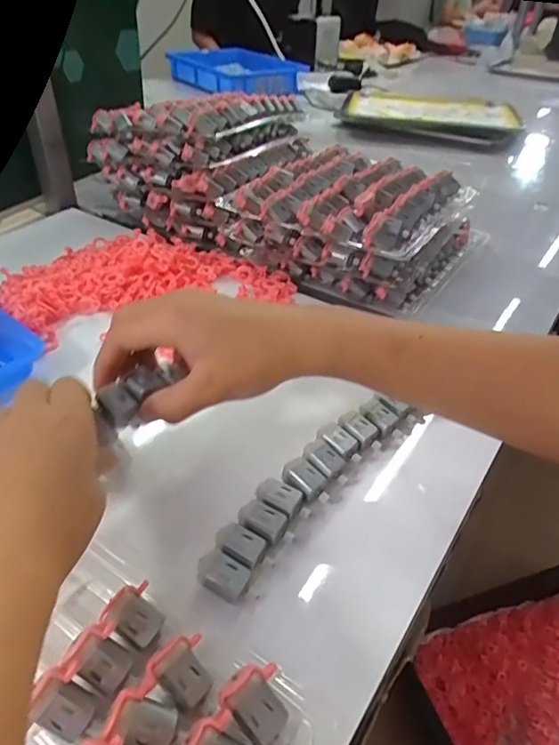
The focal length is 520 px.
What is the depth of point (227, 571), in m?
0.275
